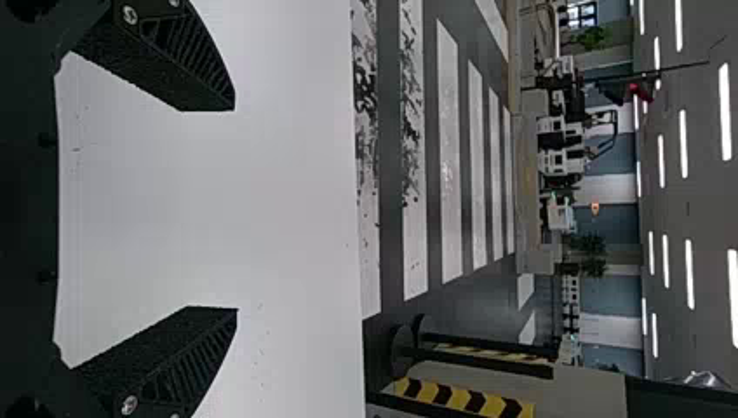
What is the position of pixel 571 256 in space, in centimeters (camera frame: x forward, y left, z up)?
(1284.9, -672.0, -169.2)

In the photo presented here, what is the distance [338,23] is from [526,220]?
21.650ft

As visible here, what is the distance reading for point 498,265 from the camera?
197.93 inches

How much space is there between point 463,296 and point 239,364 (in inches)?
136.29

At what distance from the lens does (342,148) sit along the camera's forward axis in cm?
58.1

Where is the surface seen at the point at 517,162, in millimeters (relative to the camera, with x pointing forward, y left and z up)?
(6399, -2422, 755)

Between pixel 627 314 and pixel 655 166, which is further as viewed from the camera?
pixel 627 314

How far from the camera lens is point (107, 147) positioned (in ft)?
0.977

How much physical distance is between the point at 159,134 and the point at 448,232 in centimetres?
307.7

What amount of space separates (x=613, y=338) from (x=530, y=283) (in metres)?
7.057

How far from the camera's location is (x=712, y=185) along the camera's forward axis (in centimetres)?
547.3

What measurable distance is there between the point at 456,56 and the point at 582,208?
1127.2 centimetres

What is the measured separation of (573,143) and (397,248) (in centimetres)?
790.0

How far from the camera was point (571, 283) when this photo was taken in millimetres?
12782

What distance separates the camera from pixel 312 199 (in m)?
0.516

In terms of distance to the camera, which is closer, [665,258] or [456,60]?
[456,60]

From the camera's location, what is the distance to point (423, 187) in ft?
9.318

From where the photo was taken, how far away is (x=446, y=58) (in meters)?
3.400

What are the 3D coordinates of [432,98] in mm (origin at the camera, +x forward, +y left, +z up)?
(3045, -464, 879)

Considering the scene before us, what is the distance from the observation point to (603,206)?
41.378ft

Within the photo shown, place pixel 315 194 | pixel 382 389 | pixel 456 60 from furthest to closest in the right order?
pixel 456 60
pixel 382 389
pixel 315 194

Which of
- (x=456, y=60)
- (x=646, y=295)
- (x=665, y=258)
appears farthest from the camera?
(x=646, y=295)

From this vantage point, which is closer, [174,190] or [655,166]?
[174,190]
